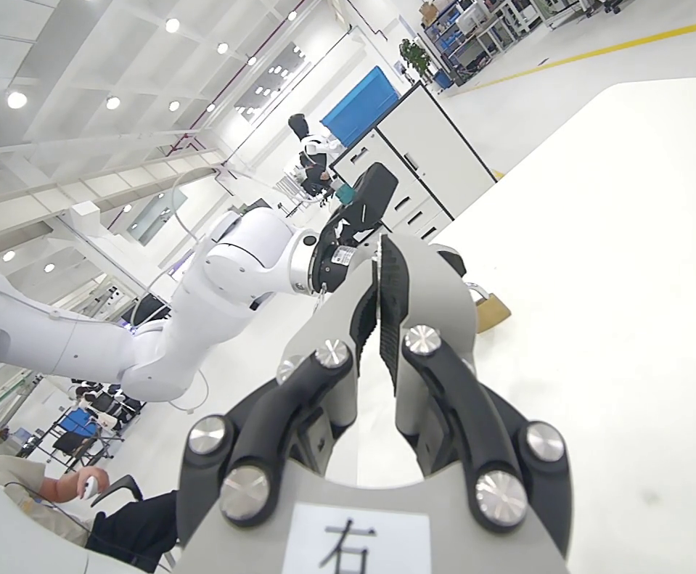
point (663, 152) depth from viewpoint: 34 cm
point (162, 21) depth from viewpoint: 399 cm
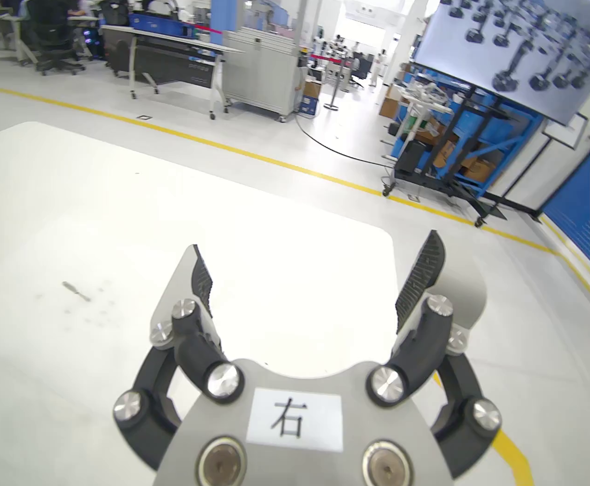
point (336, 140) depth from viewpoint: 274 cm
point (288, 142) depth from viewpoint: 240 cm
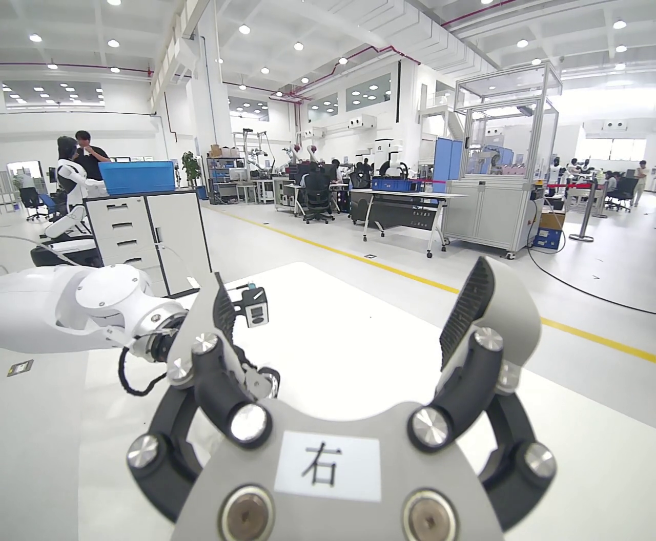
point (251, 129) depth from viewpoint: 624 cm
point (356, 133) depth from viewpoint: 637 cm
